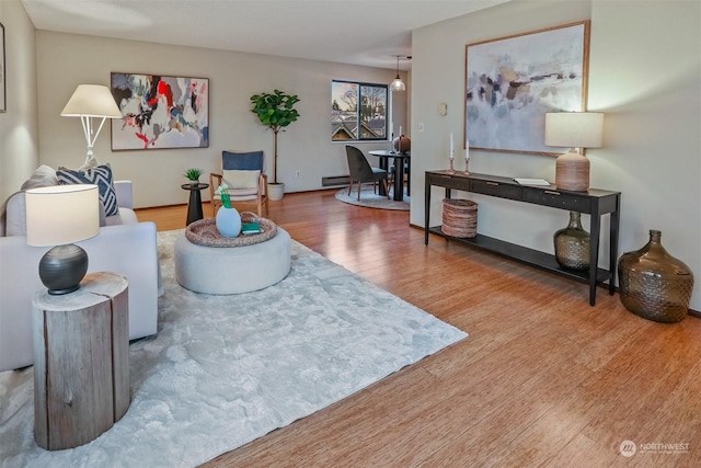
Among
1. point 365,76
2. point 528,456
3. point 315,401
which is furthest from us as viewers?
point 365,76

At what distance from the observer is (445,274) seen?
371 centimetres

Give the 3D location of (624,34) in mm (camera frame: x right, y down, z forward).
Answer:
(1925, -1399, 3039)

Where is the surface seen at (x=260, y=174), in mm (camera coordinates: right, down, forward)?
(-1200, -786, 5754)

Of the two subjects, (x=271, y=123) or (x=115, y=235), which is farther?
(x=271, y=123)

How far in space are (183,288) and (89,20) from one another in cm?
362

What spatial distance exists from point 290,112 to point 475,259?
4280 millimetres

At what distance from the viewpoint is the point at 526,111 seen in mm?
3846

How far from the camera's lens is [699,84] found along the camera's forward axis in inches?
107

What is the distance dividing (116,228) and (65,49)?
4.65 m

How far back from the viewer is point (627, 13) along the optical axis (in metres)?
3.01

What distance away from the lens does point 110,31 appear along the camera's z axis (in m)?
5.38

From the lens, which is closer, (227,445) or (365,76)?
(227,445)

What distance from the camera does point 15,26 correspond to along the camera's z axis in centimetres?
399

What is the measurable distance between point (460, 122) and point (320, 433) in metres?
3.65

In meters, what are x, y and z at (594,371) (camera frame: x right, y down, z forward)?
(1.26, 0.71, 2.24)

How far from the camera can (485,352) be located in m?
2.43

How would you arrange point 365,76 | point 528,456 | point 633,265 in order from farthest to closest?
1. point 365,76
2. point 633,265
3. point 528,456

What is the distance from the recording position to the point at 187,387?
2041 mm

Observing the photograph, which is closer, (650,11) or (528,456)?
(528,456)

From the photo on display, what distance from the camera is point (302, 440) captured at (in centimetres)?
175

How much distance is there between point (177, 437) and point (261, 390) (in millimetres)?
422

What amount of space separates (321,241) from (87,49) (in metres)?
4.09
